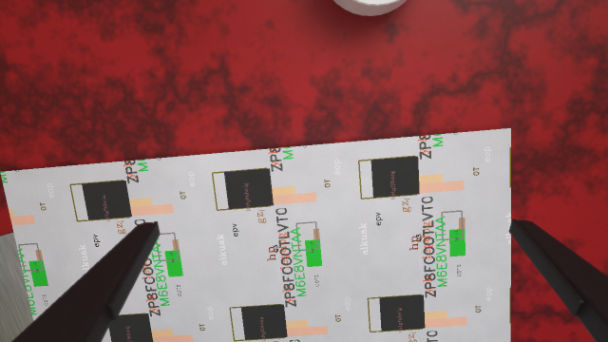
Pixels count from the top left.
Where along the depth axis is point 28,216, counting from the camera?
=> 24.5 cm
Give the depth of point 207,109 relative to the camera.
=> 23.4 cm
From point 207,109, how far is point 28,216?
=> 12.8 cm
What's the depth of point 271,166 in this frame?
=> 23.5 cm
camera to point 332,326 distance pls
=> 25.2 cm
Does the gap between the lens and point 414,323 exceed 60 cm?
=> no
